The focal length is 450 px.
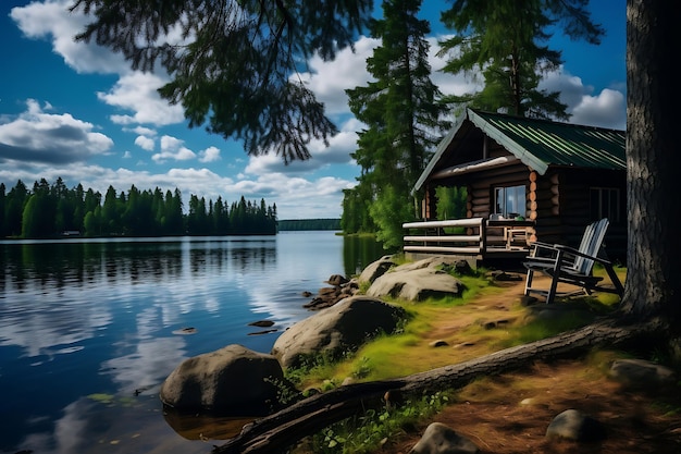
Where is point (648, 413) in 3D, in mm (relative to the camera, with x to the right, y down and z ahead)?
(2340, 1412, 3430)

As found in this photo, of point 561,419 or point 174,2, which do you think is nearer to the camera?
point 561,419

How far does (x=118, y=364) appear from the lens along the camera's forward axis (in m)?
9.21

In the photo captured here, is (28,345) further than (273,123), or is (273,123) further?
(28,345)

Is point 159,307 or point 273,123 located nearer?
point 273,123

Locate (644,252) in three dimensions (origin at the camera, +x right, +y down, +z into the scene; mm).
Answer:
(3080, 253, 4578)

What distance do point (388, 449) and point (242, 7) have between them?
5837 mm

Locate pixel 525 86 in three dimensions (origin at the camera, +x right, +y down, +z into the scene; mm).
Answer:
(10055, -7608, 24500)

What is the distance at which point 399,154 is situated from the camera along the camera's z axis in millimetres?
26594

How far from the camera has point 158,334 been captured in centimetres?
1182

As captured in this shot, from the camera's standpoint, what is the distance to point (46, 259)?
3781 centimetres

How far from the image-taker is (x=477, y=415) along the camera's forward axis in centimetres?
376

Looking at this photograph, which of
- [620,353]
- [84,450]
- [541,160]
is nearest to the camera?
[620,353]

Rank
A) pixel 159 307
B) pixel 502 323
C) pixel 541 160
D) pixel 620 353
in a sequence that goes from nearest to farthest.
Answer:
pixel 620 353 < pixel 502 323 < pixel 541 160 < pixel 159 307

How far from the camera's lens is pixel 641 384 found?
3840mm

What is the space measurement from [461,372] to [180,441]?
11.8ft

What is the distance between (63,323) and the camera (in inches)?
520

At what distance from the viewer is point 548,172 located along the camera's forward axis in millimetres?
13430

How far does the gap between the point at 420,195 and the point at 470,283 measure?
612 inches

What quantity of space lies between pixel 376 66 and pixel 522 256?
16.6 meters

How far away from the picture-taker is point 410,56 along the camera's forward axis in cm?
2584

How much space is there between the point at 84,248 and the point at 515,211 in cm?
5507

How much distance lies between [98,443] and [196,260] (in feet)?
107
